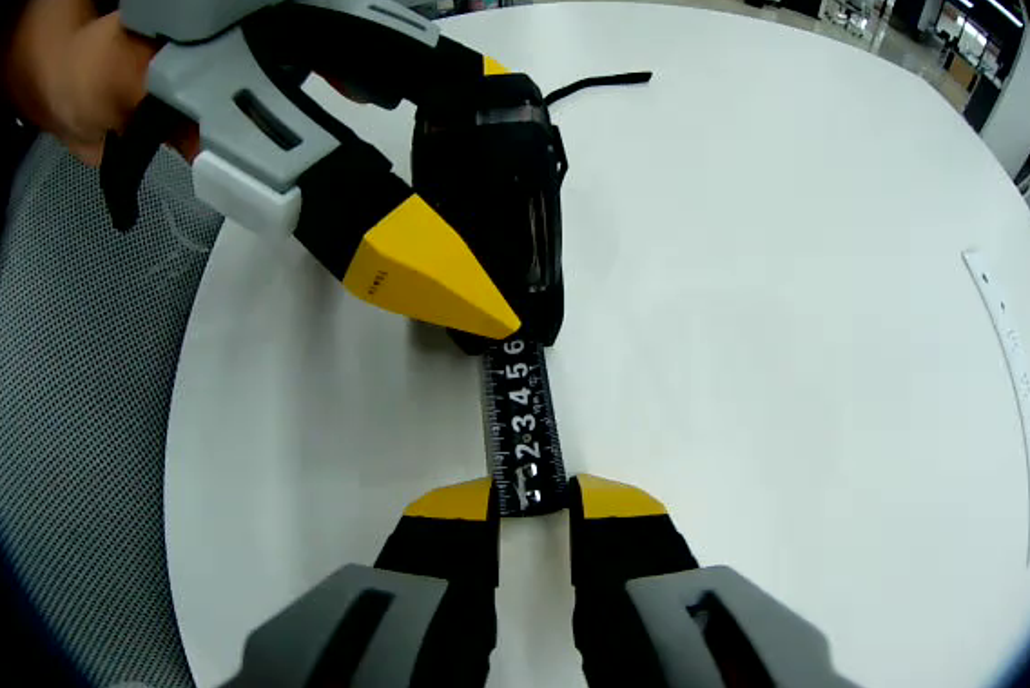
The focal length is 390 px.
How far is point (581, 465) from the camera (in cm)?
12.7
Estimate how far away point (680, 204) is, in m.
0.19
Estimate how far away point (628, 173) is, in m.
0.20
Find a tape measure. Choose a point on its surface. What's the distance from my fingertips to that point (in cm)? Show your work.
Where the fingertips would meet: pixel (549, 473), depth: about 12.5 cm
Tape measure: pixel (526, 465), depth: about 11.4 cm
Ahead = object depth - fingertip depth = 11.4 - 12.5 = -1.1 cm
Right of the fingertips: about -0.8 cm
Down from the fingertips: about -0.9 cm
Distance = sqrt(ahead^2 + right^2 + down^2) = sqrt((-1.1)^2 + (-0.8)^2 + (-0.9)^2) = 1.6 cm
